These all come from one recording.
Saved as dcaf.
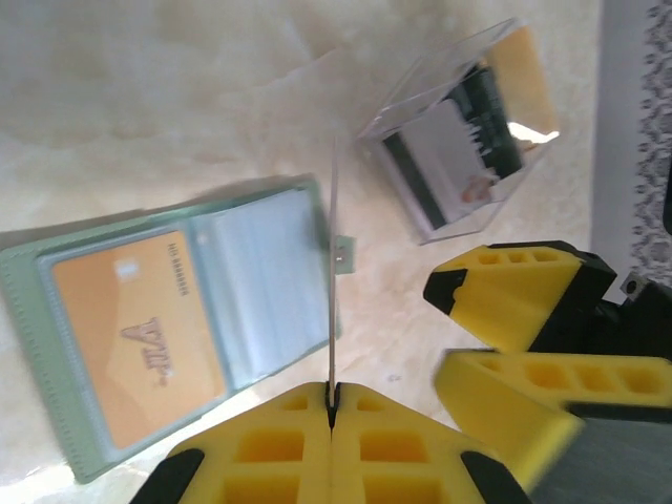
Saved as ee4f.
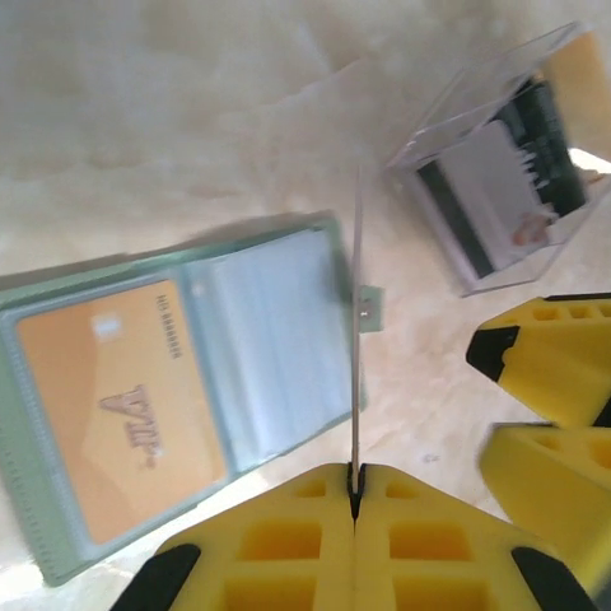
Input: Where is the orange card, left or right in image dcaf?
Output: left
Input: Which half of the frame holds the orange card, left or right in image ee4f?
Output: left
